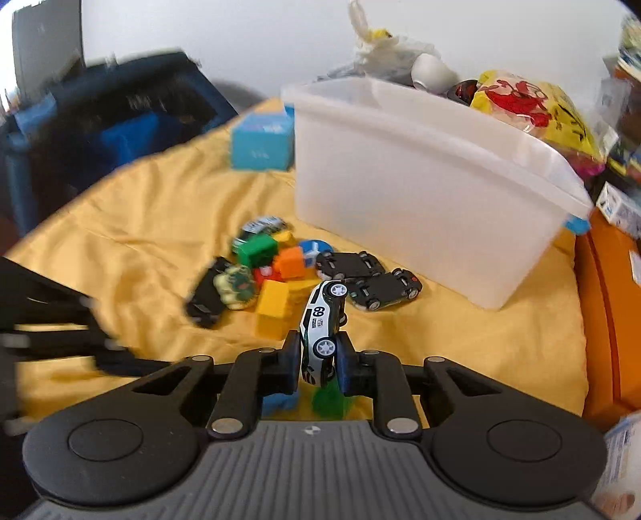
Is the yellow snack bag at (539, 109) closer to the image's right edge than to its left edge?
Yes
Was the camera aimed too far right to have the yellow snack bag at (539, 109) centred?
No
